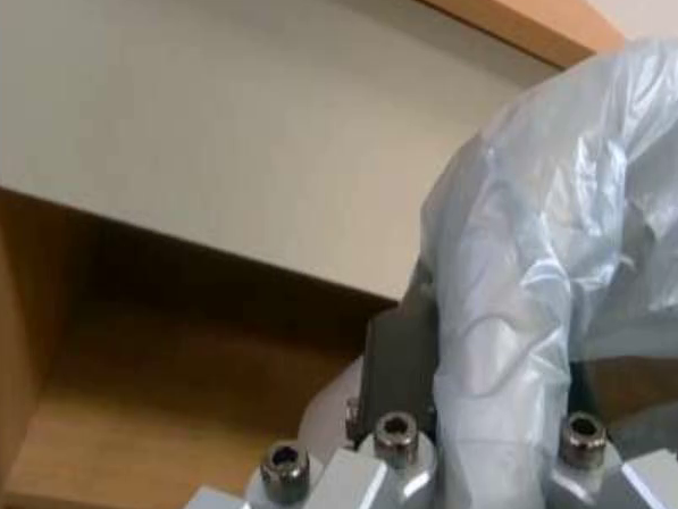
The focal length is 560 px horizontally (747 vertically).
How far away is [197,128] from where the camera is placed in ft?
1.049

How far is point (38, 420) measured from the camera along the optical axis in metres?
0.484

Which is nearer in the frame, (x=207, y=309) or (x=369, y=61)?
(x=369, y=61)

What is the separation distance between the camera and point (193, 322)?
61.3 centimetres

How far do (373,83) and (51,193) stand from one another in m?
0.187

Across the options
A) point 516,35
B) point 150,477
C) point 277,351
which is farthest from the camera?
point 277,351

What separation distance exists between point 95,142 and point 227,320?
325 mm

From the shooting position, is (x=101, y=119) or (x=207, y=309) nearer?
(x=101, y=119)

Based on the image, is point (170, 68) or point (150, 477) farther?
point (150, 477)

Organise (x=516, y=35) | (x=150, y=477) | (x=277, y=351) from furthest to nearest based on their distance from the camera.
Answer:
(x=277, y=351), (x=150, y=477), (x=516, y=35)

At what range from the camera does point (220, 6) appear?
0.290m

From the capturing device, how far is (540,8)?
0.314 metres

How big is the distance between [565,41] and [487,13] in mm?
44

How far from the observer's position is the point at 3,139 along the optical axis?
320 millimetres

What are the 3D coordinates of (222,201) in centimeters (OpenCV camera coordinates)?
(-6.7, -2.3, 34.0)

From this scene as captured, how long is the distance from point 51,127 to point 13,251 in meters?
0.095

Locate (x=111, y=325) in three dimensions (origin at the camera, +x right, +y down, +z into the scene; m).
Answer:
(-0.221, 0.053, 0.576)

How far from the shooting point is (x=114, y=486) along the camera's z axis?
0.465 metres

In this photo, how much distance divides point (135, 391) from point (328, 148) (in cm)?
30.8

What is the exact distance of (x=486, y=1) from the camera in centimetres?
27.5

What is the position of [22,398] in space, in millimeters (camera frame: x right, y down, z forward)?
(-239, 83, 449)

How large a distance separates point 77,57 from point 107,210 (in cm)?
6.8

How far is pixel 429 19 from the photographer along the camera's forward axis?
29.2 centimetres
